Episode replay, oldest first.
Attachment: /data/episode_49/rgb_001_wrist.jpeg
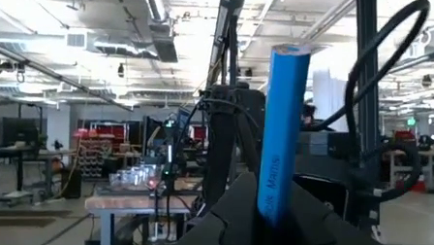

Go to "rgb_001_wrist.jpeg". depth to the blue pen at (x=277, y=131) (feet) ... 0.2
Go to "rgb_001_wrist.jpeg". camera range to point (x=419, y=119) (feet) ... 17.1
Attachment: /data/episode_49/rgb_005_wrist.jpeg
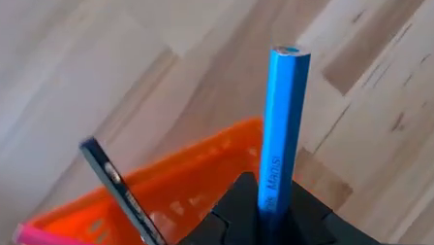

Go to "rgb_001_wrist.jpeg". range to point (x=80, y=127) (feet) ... 18.5
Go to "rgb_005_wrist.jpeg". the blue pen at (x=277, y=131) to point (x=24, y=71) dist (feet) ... 0.6
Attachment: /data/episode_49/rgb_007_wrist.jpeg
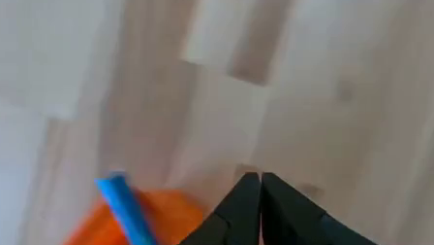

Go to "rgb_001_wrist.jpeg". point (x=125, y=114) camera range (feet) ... 18.3
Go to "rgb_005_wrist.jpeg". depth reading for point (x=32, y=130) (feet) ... 0.6
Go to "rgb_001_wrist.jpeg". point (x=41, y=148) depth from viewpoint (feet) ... 17.2
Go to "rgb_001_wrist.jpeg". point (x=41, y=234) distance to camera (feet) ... 11.6
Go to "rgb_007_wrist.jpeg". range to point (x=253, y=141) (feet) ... 0.5
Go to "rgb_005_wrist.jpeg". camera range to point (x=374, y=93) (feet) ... 0.6
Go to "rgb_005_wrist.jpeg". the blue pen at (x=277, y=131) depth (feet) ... 0.2
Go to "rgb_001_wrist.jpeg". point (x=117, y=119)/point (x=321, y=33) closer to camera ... point (x=321, y=33)
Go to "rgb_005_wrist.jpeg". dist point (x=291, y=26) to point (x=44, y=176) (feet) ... 0.6
